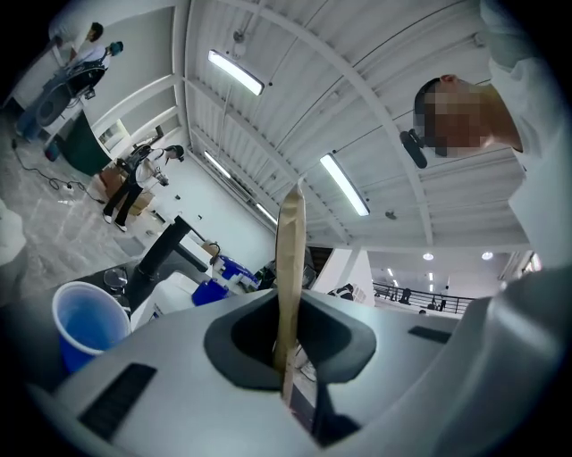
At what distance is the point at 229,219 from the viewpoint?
14.565 ft

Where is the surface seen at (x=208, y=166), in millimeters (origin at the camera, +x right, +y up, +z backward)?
(-2628, 2043, -4026)

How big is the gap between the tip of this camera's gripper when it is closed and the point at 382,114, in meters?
1.84

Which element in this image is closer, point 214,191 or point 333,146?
point 333,146

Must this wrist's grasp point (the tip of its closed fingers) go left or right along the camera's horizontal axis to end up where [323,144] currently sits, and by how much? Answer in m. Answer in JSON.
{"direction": "right", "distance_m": 0.576}

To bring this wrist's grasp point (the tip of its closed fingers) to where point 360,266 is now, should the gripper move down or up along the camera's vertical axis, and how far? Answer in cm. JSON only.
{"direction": "down", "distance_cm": 121.9}

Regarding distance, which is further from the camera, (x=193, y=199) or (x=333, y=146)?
(x=193, y=199)

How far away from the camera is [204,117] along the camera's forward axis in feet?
8.73

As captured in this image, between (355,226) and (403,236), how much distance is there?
1.09m

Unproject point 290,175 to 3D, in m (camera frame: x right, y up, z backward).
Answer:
(0.107, 1.055, -2.693)

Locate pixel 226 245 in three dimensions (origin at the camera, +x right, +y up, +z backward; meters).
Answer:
(-2.032, -0.652, -4.394)

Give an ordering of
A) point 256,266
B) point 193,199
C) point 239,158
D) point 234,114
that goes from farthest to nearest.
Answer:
point 256,266 > point 193,199 > point 239,158 > point 234,114

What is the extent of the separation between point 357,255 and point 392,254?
53.96 inches

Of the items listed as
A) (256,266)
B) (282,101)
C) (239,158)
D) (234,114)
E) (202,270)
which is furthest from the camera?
(256,266)

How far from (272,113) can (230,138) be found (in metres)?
1.65

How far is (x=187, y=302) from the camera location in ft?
1.16

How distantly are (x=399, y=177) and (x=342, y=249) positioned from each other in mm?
2647

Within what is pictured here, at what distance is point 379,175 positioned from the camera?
1720mm

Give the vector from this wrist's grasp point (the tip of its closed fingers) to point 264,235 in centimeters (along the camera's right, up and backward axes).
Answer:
(-81.1, -28.5, -484.2)

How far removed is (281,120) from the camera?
75.27 inches

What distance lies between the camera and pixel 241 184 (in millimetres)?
4367

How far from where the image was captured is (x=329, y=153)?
165.6 cm

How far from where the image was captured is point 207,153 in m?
3.62

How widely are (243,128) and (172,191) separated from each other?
3.24 meters

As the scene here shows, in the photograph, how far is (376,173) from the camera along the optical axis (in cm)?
172.6

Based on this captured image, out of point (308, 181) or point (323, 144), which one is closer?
point (323, 144)

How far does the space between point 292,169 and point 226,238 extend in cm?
320.6
